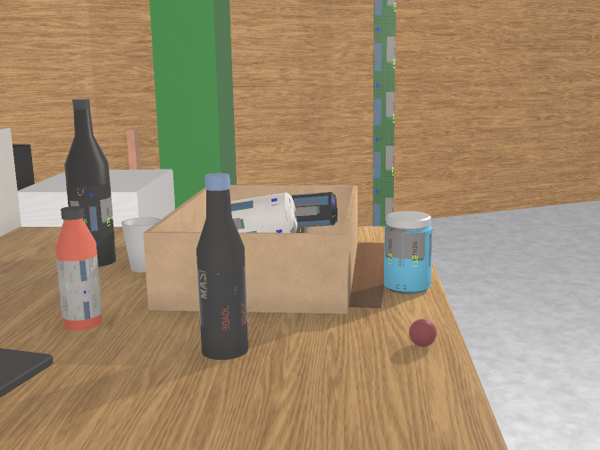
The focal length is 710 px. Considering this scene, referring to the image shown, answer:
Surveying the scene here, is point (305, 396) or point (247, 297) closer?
point (305, 396)

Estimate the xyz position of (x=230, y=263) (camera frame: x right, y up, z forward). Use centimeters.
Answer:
(-8.5, -4.8, 87.5)

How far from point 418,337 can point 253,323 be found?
0.809 feet

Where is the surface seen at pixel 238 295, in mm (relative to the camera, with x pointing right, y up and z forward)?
(-76, -89, 891)

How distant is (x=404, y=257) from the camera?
1.104 meters

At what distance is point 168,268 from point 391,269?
34.6 cm

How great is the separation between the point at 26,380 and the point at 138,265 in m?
0.436

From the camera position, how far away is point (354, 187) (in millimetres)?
1386

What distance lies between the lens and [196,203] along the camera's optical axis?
1317 mm

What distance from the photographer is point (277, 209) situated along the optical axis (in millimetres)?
1077

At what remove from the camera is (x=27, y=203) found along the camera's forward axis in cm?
262.1

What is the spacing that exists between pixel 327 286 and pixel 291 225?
0.113 m

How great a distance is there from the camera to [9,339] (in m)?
0.983

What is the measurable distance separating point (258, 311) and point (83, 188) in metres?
0.435

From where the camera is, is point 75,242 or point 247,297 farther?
point 247,297

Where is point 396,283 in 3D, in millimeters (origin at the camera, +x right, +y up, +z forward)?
(154, -93, 1120)

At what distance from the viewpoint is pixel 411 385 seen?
2.680ft

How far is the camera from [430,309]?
3.476 feet

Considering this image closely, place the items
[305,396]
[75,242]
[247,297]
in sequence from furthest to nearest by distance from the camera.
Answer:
[247,297]
[75,242]
[305,396]

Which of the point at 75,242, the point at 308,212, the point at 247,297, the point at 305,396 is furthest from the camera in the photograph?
the point at 308,212

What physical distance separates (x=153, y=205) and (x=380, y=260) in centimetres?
165.2

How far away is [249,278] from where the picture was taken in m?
1.048
